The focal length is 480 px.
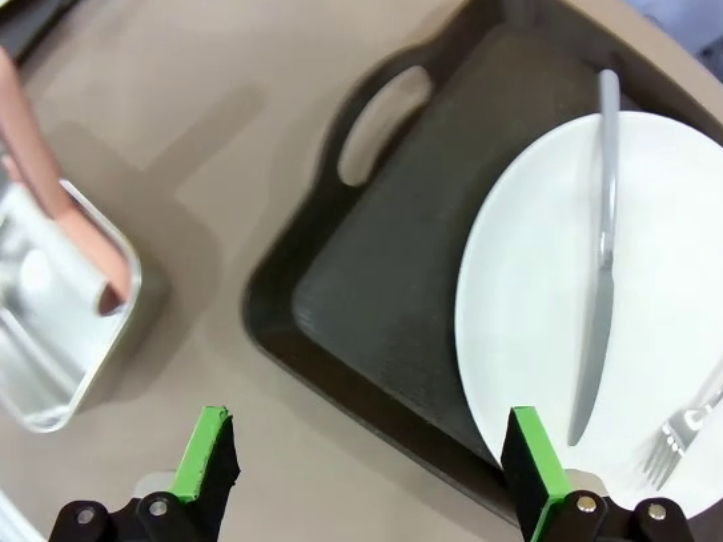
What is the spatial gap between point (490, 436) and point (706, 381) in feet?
0.50

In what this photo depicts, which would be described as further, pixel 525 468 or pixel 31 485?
pixel 31 485

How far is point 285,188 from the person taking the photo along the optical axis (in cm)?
28.8

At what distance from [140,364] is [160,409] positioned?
0.03 meters

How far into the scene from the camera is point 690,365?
249 mm

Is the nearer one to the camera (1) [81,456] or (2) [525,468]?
(2) [525,468]

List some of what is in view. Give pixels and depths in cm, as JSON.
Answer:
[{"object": "silver knife", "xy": [601, 261], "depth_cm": 26.0}]

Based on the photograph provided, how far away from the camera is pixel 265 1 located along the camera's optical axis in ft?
1.00

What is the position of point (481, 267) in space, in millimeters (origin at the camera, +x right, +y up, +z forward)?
(64, 2, 253)

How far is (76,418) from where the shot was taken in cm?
27.7

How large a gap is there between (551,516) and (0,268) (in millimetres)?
378

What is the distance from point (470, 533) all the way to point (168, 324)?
22.5 cm

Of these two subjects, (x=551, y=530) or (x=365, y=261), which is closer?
(x=551, y=530)

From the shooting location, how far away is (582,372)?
0.835 feet

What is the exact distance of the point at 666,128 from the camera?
25.3 cm

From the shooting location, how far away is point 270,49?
0.987 ft

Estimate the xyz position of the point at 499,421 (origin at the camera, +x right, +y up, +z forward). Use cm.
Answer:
(7.4, -8.0, 24.4)

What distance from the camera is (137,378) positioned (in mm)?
278
